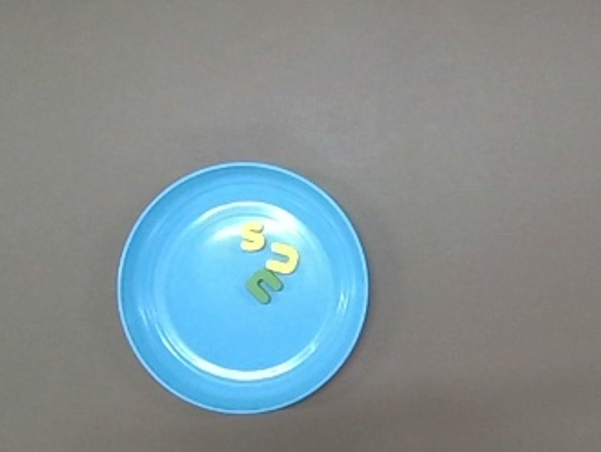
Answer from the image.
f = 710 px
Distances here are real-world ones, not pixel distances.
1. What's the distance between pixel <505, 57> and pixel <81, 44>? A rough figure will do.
36 cm.
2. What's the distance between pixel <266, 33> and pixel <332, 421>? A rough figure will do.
33 cm.
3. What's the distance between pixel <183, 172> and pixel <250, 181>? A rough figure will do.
6 cm.
